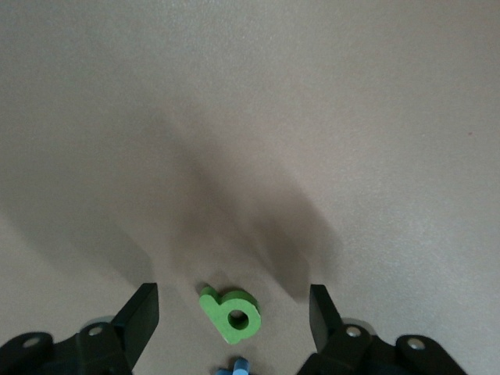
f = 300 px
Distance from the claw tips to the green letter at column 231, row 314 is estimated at 0.5 cm.
